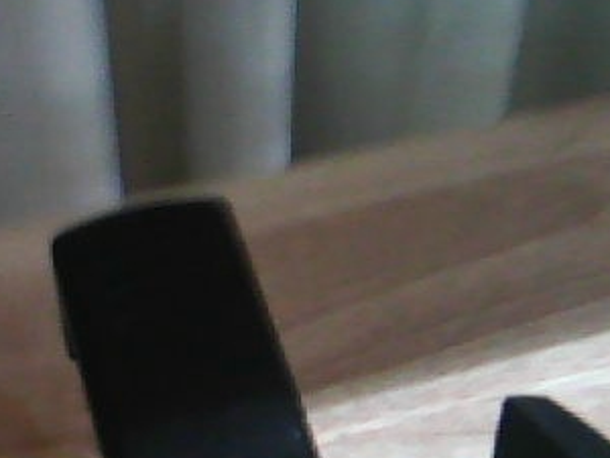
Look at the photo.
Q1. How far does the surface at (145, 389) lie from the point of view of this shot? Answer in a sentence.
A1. In camera coordinates, the surface at (145, 389) has a depth of 17.2 centimeters.

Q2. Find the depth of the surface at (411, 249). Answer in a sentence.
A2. The estimated depth of the surface at (411, 249) from the camera is 33.1 centimeters.

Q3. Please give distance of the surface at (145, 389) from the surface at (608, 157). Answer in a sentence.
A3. As the crow flies, the surface at (145, 389) to the surface at (608, 157) is 25.7 centimeters.

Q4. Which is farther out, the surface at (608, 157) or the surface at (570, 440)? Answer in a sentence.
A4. Comparing the surface at (570, 440) and the surface at (608, 157), the more distant object is the surface at (608, 157).

